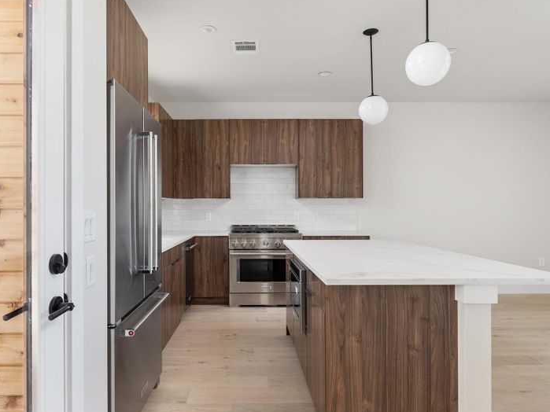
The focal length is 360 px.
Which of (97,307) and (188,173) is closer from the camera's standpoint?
(97,307)

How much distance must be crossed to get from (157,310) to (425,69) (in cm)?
221

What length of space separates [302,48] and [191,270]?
2.88 m

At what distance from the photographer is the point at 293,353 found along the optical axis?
308 cm

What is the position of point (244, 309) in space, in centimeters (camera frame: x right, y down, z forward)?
(-39, 130, 450)

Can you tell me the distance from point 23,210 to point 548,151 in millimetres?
6637

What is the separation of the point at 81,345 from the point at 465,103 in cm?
584

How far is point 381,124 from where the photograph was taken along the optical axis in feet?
17.7

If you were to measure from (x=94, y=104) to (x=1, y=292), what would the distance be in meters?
0.85

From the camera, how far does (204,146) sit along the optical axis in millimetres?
4794

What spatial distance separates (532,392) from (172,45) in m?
3.98

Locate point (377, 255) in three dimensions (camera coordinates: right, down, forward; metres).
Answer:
(0.66, 0.32, 2.35)

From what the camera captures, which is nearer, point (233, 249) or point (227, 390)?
point (227, 390)

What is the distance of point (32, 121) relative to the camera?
1060 mm

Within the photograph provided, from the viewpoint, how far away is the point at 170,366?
2801mm

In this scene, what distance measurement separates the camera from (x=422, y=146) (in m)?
5.44

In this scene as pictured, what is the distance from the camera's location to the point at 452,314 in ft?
5.85

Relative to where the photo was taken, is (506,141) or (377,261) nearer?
(377,261)

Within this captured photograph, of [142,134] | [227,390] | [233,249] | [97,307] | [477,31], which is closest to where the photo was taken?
[97,307]

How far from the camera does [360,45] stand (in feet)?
11.3

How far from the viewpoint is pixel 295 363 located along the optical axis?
288 centimetres

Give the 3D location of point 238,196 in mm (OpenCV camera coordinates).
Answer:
(-533, -144, 5227)

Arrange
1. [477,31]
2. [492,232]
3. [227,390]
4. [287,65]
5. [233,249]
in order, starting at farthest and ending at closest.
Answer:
[492,232], [233,249], [287,65], [477,31], [227,390]
